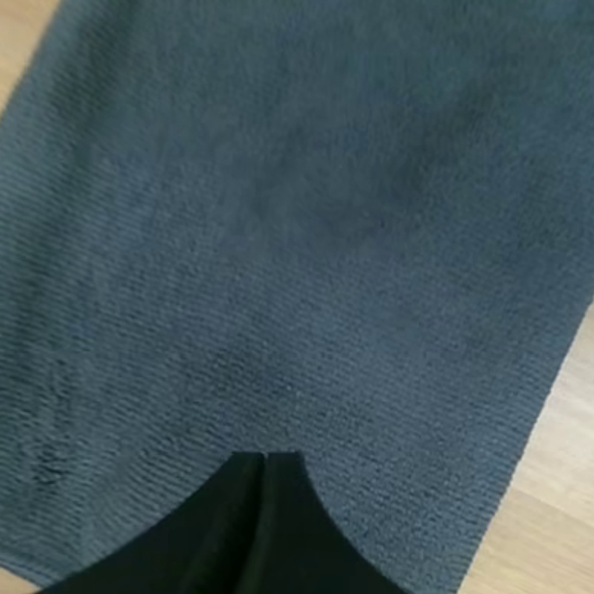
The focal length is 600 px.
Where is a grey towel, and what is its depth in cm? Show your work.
Location: (304, 208)
Opposite edges: (8, 106), (560, 358)
Span in pixels = sqrt((560 - 8)^2 + (358 - 106)^2) = 607 px
True span: about 20.1 cm
Distance = focal length * true span / span in pixels = 600 * 20.1 / 607 = 19.9 cm
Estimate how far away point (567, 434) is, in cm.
19.3
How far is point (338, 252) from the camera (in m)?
0.190
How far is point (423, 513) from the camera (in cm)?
18.1
